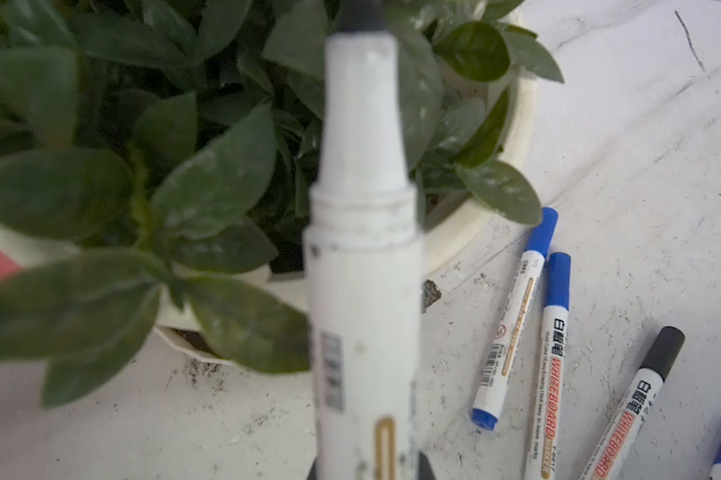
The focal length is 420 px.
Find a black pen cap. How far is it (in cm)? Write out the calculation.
Pixel: (658, 360)
Opposite edges: (654, 370), (676, 328)
Span in the image = √((676 − 654)² + (370 − 328)²) = 47 px
Real span ≈ 3.0 cm
Distance from the camera = focal length × real span / span in the image = 420 × 3.0 / 47 = 26.8 cm
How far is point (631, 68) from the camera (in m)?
0.366
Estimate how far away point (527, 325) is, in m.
0.254
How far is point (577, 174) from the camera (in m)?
0.308
